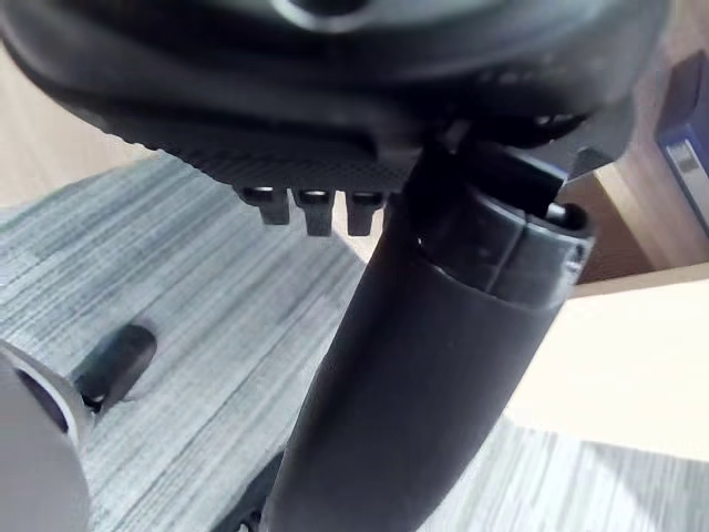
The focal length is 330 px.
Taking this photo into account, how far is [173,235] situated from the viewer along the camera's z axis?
0.53 metres

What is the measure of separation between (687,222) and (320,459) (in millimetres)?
520

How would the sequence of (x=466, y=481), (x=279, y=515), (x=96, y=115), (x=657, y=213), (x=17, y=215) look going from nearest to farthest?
(x=96, y=115), (x=279, y=515), (x=657, y=213), (x=17, y=215), (x=466, y=481)

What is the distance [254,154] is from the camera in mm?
63

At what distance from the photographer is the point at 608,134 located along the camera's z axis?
0.199 feet

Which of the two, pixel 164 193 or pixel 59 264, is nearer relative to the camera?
pixel 59 264

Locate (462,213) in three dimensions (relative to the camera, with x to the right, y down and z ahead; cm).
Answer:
(1.2, -0.9, 4.3)

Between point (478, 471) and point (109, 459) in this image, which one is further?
point (478, 471)

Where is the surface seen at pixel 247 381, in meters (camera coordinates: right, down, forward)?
(-0.197, 0.160, 0.544)

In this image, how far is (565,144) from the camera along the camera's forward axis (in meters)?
0.05

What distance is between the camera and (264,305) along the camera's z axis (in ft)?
1.90

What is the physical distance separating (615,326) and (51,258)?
2.480 feet

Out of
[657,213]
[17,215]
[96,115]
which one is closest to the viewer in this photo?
[96,115]

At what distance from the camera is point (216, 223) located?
567 millimetres

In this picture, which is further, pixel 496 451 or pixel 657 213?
pixel 496 451

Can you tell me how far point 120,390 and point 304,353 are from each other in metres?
0.27

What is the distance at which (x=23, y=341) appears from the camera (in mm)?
424

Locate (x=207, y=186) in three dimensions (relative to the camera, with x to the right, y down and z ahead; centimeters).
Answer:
(-27.5, -16.8, 57.0)

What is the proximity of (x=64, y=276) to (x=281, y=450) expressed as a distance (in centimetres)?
40.9

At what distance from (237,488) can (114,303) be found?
332 millimetres

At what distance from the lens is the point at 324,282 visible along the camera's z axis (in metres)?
0.64

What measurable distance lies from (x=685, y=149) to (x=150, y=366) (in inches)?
29.20

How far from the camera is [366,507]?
0.06m
